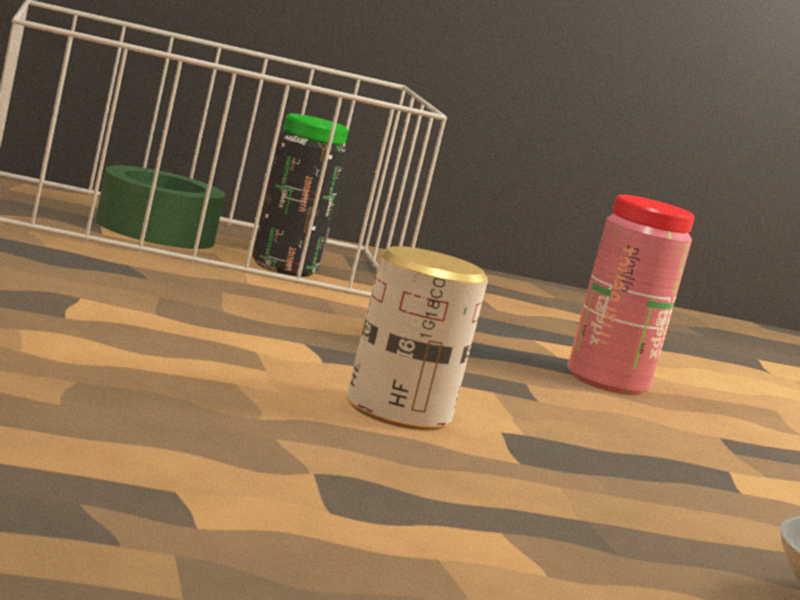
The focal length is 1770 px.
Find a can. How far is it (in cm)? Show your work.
Position in the image: (416, 338)
Edge pixels: (394, 425), (437, 253)
Apparent size = sqrt((437 - 394)**2 + (425 - 253)**2) = 177 px
Real size ~ 12.2 cm
Depth = focal length * real size / apparent size = 1770 * 12.2 / 177 = 122.0 cm
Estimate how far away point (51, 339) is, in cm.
118.6
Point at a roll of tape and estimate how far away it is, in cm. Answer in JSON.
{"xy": [165, 210], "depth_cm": 157.4}
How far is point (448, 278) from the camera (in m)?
1.16
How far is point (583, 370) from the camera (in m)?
1.44
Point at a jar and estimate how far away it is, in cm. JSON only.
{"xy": [299, 195], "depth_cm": 156.3}
